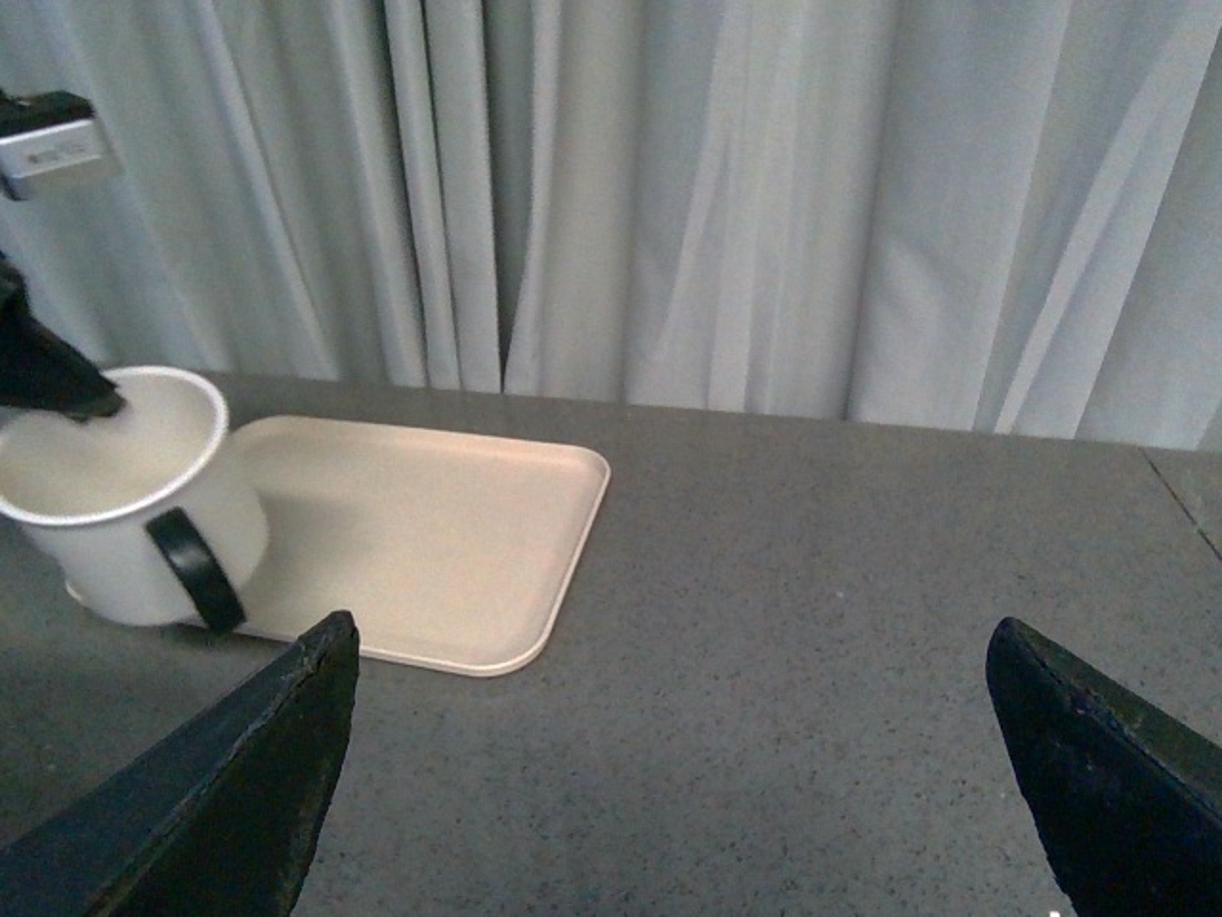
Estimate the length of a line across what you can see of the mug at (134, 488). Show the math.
Physical size ~ 12.7 cm
Edges: (134, 367), (134, 623)
Size in pixels = 623 - 367 = 256 px
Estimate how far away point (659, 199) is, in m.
0.554
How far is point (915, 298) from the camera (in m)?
0.555
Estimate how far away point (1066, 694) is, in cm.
8.3
